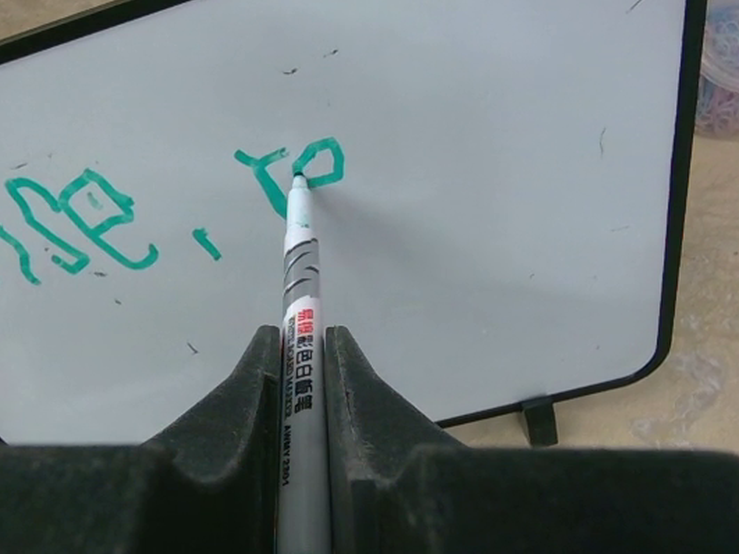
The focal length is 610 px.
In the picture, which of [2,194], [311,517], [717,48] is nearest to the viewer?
[311,517]

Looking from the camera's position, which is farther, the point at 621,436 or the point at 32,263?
the point at 621,436

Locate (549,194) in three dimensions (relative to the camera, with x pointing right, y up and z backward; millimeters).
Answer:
(59, 27, -206)

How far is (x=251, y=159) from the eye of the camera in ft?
0.613

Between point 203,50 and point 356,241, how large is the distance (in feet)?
0.262

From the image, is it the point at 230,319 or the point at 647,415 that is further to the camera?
the point at 647,415

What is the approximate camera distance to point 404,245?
213 millimetres

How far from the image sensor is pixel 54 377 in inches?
9.36

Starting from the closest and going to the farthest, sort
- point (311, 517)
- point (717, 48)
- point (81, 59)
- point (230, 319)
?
1. point (311, 517)
2. point (81, 59)
3. point (230, 319)
4. point (717, 48)

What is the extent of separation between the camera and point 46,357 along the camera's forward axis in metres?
0.230

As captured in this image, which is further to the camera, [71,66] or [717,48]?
[717,48]

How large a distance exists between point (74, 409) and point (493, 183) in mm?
196

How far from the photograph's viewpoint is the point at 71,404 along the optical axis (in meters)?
0.248

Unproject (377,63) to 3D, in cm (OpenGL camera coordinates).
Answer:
(0.2, 6.1, -17.3)

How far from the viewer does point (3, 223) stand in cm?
19.1

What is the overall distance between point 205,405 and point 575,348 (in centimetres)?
19.4

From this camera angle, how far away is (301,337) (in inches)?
5.23

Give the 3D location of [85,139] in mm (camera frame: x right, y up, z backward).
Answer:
(-87, 42, -177)

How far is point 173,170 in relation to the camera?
7.34 inches

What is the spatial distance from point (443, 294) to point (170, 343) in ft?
0.352

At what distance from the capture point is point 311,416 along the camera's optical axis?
4.35 inches

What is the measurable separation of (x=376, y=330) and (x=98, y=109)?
127 mm

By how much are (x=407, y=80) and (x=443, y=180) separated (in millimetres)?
36
